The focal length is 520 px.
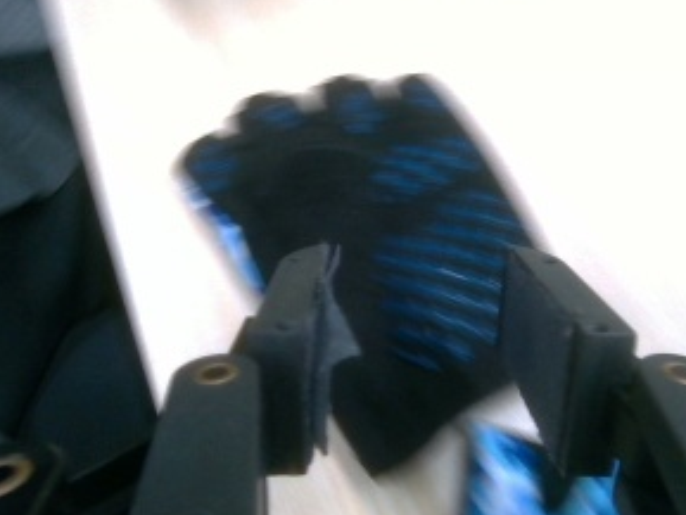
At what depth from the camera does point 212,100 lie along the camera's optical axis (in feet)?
0.588

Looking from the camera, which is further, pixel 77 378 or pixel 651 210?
pixel 77 378

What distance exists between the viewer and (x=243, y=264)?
0.150 metres

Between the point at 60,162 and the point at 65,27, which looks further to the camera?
the point at 60,162

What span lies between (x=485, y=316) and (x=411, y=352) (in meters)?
0.021

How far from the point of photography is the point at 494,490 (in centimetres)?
12.5

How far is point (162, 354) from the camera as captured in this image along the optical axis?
0.474 feet

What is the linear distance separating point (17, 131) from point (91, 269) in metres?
0.091

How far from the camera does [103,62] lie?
0.615 feet

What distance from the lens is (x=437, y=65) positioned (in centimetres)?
18.3

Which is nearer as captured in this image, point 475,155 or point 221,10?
point 475,155

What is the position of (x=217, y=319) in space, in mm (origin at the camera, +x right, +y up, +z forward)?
(-35, -17, 148)

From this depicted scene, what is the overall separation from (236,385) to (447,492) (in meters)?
0.086

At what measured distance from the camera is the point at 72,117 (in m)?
0.313

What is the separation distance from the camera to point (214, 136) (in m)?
0.171

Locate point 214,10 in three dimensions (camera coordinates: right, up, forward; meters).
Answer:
(-0.048, 0.093, 0.196)

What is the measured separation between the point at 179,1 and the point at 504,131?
0.132 m

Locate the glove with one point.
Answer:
(390, 193)
